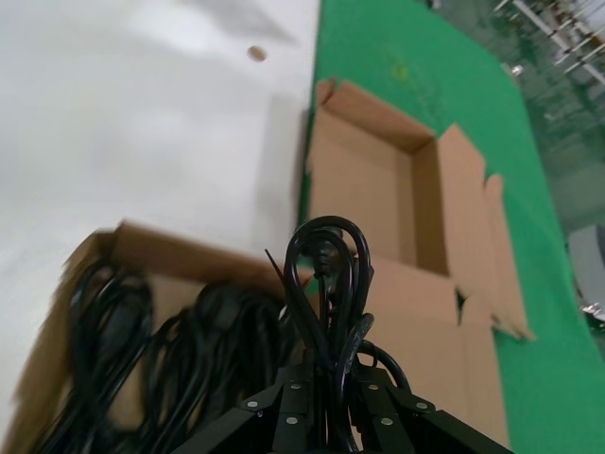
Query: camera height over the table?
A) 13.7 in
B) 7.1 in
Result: A
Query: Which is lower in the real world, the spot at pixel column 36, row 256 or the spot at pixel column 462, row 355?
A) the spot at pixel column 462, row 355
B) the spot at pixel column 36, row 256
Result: B
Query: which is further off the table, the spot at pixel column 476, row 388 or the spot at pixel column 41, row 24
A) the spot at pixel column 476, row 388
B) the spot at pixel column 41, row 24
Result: A
